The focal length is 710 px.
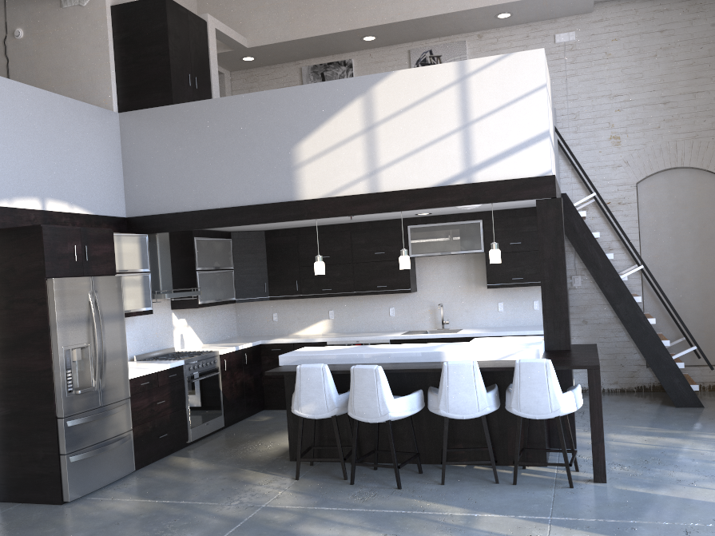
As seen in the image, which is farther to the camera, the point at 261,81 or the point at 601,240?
the point at 261,81

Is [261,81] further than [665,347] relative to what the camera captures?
Yes

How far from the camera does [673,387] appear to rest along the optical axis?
296 inches

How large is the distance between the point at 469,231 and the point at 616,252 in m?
1.84

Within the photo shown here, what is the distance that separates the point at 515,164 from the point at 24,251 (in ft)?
13.6

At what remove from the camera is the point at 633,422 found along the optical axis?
6.96 meters

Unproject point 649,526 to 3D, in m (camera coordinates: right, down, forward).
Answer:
(1.78, 1.58, 4.27)

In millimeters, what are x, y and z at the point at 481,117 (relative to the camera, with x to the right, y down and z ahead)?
(1105, -1339, 6357)

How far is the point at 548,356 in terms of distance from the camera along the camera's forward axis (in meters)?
5.79

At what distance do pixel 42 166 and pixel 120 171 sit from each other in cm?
113

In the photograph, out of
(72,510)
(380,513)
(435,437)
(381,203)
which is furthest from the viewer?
(381,203)

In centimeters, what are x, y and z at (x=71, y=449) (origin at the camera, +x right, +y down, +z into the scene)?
(-224, 142, 552)

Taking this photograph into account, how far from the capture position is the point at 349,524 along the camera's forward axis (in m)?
4.64

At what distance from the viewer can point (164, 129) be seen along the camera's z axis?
7345 mm

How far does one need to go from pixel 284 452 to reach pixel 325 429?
68 centimetres

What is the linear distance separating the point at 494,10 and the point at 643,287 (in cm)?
374

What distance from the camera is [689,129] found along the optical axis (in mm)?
8323

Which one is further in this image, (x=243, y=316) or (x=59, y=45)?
(x=243, y=316)

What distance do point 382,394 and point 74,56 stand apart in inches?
200

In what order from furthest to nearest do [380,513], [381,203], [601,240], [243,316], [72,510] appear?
[243,316] → [601,240] → [381,203] → [72,510] → [380,513]

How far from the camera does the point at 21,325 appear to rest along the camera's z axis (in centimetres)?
555

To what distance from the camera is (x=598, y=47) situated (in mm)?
8618

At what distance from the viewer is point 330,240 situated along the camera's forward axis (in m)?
8.92
